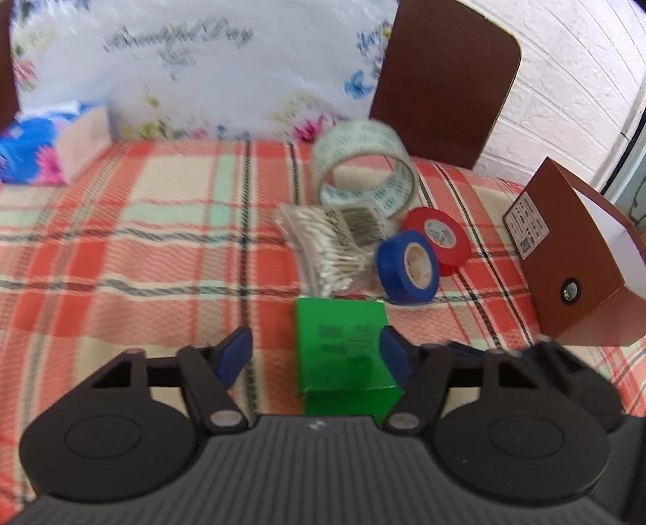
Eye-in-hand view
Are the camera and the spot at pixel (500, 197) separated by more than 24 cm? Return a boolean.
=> True
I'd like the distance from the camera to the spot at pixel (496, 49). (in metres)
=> Maybe 0.279 m.
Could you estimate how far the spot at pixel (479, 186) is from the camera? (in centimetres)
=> Maybe 37.4 cm.
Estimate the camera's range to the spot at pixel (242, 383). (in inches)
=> Maybe 6.3 in.
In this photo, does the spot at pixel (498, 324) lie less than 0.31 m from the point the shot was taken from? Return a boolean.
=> True
